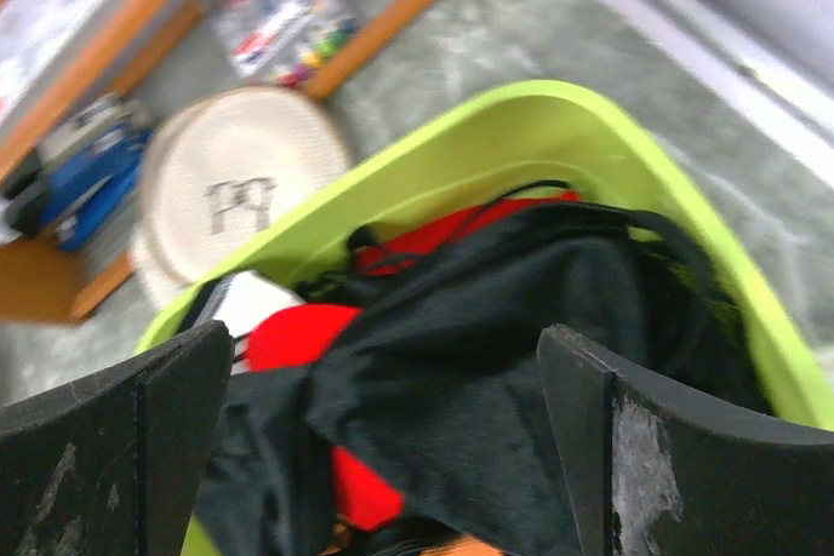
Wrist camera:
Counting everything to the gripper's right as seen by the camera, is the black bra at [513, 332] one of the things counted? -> yes
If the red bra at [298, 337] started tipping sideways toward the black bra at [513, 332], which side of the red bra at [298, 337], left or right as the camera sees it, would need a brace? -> right
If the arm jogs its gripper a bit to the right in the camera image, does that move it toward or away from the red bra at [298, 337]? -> away from
